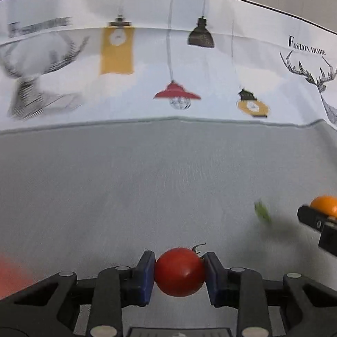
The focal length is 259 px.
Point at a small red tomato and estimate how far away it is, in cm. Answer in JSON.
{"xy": [179, 274], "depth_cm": 12.6}
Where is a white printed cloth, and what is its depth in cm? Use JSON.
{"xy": [153, 78], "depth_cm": 42.3}
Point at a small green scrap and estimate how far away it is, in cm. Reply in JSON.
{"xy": [262, 210], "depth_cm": 30.8}
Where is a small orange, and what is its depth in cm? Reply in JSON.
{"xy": [328, 205], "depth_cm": 22.7}
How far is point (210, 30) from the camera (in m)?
0.45
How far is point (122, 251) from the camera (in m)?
0.24
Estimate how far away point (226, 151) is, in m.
0.36
